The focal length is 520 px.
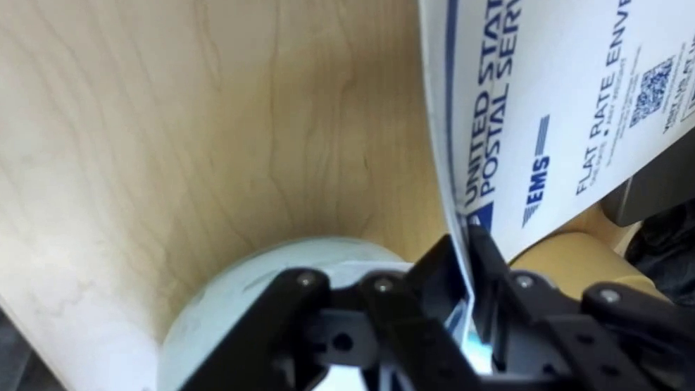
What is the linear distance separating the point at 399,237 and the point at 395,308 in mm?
153

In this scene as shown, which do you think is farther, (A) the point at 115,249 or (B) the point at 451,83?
(A) the point at 115,249

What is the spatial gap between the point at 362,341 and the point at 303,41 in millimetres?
117

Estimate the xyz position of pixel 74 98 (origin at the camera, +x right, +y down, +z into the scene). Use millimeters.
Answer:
(-87, -31, 169)

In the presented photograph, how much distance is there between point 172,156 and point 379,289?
4.28 inches

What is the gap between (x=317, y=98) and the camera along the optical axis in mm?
204

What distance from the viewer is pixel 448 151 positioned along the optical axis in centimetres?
13.9

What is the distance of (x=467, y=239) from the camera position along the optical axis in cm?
16.3

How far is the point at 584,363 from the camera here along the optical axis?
8.9 cm

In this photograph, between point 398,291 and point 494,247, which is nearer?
point 398,291

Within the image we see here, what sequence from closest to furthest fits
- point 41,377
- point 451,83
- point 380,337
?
point 380,337 → point 451,83 → point 41,377

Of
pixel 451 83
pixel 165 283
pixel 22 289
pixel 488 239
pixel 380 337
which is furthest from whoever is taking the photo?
pixel 165 283

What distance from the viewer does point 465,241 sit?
155 millimetres

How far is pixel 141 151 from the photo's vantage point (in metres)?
0.187

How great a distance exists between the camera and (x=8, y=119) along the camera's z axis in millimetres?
164

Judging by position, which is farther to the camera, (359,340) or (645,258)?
(645,258)

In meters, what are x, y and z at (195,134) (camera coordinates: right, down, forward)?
(-0.056, -0.022, 0.192)

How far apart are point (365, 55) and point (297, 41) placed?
28 millimetres

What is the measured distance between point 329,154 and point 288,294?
11.1cm

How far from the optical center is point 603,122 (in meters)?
0.194

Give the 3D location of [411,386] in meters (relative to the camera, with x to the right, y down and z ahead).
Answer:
(0.011, 0.032, 0.085)

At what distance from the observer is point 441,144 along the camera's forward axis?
5.34 inches

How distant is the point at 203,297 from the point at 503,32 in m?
0.159
